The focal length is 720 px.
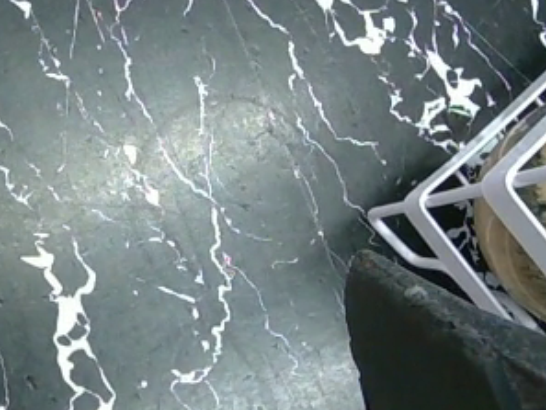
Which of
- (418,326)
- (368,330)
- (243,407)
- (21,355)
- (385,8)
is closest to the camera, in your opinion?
(418,326)

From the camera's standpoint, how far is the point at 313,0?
35.7 centimetres

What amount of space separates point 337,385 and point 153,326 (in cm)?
8.8

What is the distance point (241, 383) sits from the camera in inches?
12.76

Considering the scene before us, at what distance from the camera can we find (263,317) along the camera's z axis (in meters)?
0.331

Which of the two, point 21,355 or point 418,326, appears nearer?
point 418,326

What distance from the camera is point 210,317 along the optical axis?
1.060 feet

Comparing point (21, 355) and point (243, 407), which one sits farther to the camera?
point (243, 407)

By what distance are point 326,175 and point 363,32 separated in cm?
7.5

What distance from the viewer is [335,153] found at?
0.352 metres

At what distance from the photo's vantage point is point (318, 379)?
336mm

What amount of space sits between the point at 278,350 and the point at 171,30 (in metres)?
0.154

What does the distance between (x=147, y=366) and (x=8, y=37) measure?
0.159 meters

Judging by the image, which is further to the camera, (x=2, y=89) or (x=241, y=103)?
(x=241, y=103)

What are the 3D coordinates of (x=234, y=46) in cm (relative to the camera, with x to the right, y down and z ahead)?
(-1.8, -7.5, 34.2)

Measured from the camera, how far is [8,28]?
307mm

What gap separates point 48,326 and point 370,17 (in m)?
0.214

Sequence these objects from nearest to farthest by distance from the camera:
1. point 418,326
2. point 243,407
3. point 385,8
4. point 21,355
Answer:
1. point 418,326
2. point 21,355
3. point 243,407
4. point 385,8

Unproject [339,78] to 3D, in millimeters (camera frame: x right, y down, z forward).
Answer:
(31, -61, 357)

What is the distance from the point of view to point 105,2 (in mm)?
324

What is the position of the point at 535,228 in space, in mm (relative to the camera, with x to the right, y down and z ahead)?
(83, 7, 251)

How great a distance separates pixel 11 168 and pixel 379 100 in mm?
178

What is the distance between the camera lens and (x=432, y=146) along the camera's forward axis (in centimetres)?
36.9
